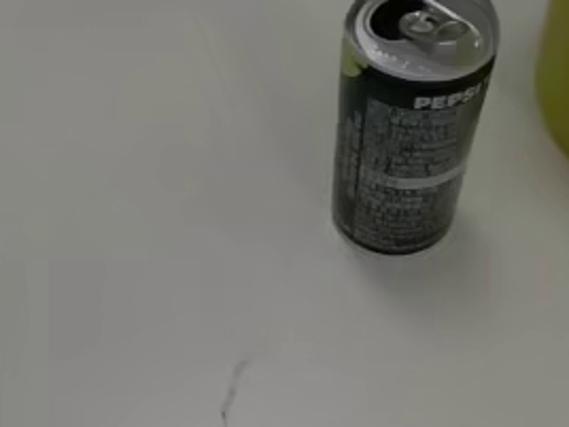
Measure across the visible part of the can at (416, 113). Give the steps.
Actual span ≈ 4.6 cm
Edge pixels: (341, 106), (476, 119)
Span in pixels = sqrt((476 - 341)^2 + (119 - 106)^2) = 136 px
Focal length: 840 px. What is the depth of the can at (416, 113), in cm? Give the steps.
Distance = focal length * actual span / span in pixels = 840 * 4.6 / 136 = 28.4 cm
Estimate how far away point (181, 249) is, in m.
0.342
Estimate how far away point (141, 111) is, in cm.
38.4
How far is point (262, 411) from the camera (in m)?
0.303
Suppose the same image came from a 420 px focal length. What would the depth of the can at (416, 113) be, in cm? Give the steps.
Distance = focal length * actual span / span in pixels = 420 * 4.6 / 136 = 14.2 cm
